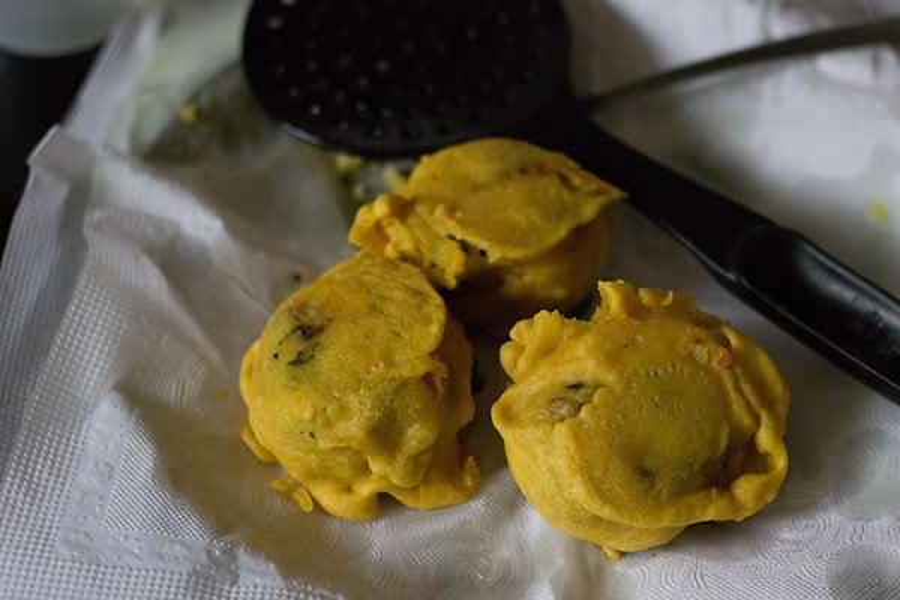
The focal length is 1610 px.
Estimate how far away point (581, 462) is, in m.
0.346
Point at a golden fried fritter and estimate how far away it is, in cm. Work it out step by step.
Pixel: (639, 420)
Endpoints: (501, 399), (783, 444)
Span in the image = √((783 - 501)² + (444 - 399)²) = 286 px
Actual span ≈ 6.3 cm
Depth = focal length × actual span / span in the image = 1610 × 6.3 / 286 = 35.5 cm
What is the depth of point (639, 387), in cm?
35.2
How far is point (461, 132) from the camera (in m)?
0.439
